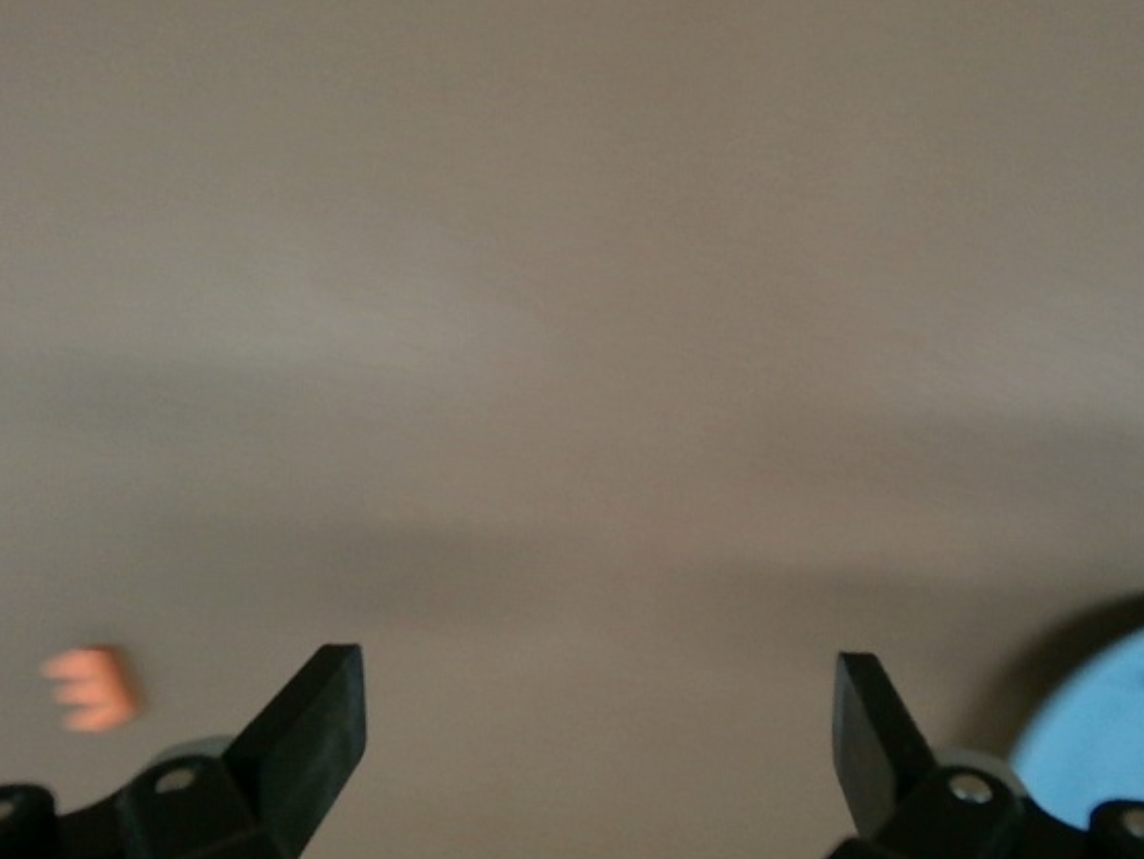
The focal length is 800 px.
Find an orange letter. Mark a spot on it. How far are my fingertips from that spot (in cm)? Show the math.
Where the fingertips would meet: at (600, 689), depth ≈ 16.4 cm
Orange letter: at (93, 686), depth ≈ 32.2 cm
Forward = object depth - fingertip depth = 32.2 - 16.4 = 15.8 cm
Right of the fingertips ≈ -21.6 cm
Down from the fingertips ≈ 6.0 cm
Distance = √(forward² + right² + down²) = √(15.8² + (-21.6)² + 6.0²) = 27.4 cm
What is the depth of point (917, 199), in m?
0.31
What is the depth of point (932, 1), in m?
0.31
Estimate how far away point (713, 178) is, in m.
0.32
